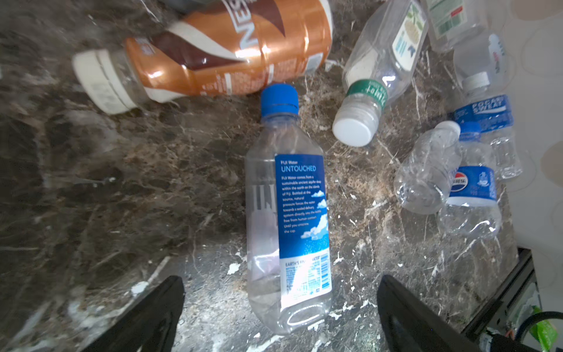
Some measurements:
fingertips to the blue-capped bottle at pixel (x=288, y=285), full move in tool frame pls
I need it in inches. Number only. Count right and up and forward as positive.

(0.3, -1.0, 0.8)

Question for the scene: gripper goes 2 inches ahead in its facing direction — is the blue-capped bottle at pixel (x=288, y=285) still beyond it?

No.

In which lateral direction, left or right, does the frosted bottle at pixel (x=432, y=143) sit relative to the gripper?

right

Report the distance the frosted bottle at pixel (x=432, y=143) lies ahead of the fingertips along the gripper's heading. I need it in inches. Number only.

7.8

